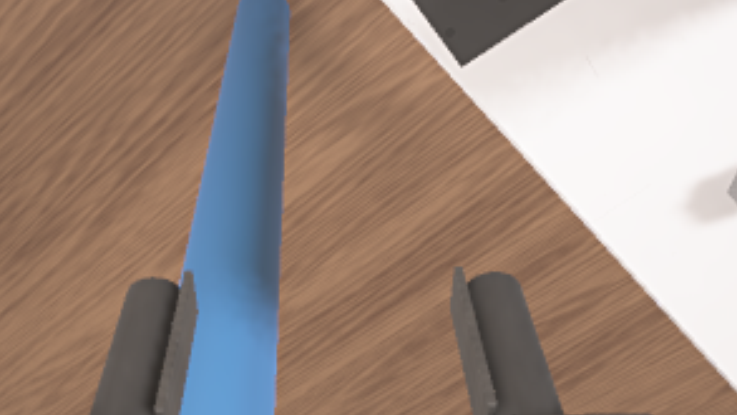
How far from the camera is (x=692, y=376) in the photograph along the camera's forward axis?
1.852 meters

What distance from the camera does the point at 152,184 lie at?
1413 mm

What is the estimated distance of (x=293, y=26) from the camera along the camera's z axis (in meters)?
1.246

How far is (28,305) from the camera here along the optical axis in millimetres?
1570

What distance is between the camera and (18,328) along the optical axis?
1606 mm

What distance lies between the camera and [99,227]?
4.801 feet

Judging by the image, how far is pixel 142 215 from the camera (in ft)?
4.768

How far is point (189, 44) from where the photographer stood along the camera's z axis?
1248 millimetres

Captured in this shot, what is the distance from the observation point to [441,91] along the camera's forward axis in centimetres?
134.4
